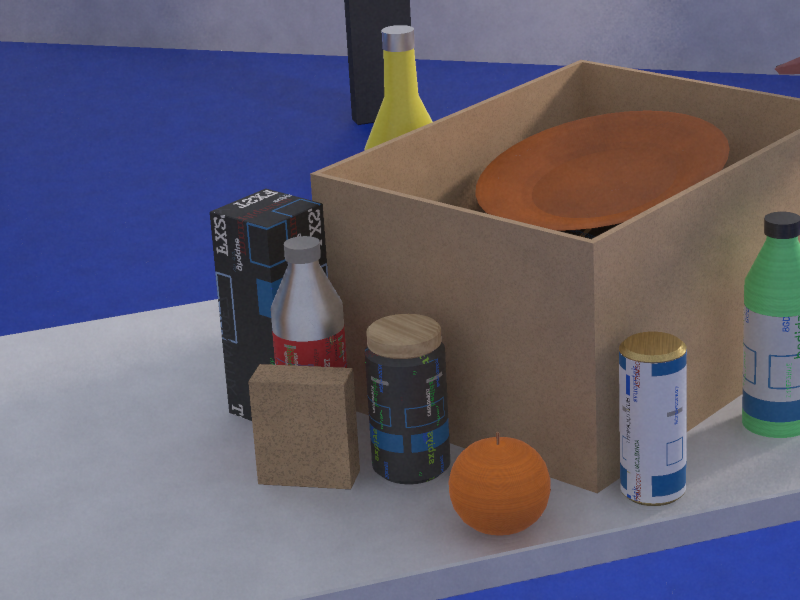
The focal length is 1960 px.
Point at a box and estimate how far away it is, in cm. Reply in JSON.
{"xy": [304, 426], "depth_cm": 161.9}
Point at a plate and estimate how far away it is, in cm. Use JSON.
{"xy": [601, 169], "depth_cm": 182.5}
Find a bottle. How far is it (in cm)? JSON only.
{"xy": [773, 332], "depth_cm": 164.1}
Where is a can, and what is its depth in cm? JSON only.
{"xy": [653, 418], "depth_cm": 154.6}
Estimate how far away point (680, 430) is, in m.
1.560
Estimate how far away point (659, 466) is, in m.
1.563
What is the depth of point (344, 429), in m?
1.612
